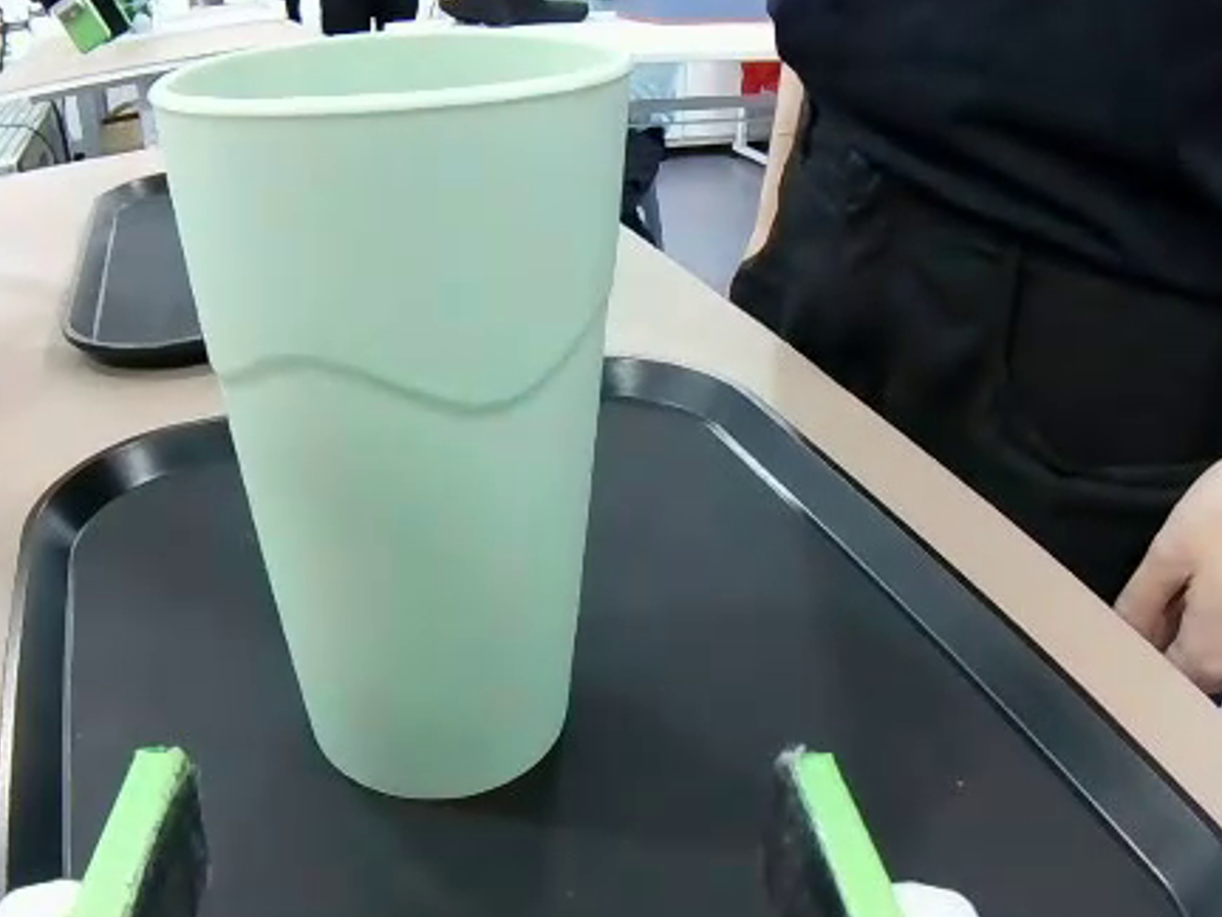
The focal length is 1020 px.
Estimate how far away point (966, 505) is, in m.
0.337
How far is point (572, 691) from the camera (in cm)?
26.8
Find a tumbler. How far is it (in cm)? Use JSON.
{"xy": [414, 403], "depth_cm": 18.0}
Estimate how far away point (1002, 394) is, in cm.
42.1
